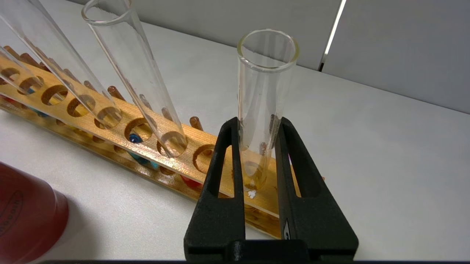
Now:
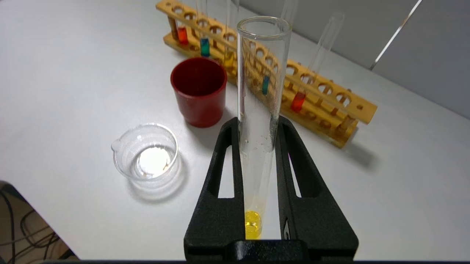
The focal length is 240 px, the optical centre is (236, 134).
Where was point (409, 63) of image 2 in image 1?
[375, 50]
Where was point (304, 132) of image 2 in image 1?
hidden
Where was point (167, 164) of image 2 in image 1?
out of view
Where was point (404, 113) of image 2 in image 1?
[385, 135]
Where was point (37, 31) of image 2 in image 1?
out of view
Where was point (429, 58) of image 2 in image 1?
[407, 37]
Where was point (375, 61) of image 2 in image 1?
[322, 57]
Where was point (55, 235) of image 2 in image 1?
out of view
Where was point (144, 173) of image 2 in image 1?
out of view
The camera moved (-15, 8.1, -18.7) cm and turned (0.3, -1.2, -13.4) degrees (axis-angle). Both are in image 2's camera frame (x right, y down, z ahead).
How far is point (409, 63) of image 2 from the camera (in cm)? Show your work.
Same point in image 1: (375, 50)
Lens distortion: small
Corrected for the turn = (375, 50) rotated by (-0.3, 1.2, 13.4) degrees = (397, 86)
Disparity in y = 86 - 63 = 23 px
Pixels from centre = 86 - 134 = -48 px
Depth = (focal length × move down - pixels from centre × move ahead) / disparity = (240 × 8.1 - (-48) × (-18.7)) / 23 = (1944 - 897.6) / 23 = 1046.4 / 23 = 45.5 cm
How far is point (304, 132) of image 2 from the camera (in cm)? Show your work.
Same point in image 1: hidden, so can't triangulate
Depth ≈ 41.3 cm
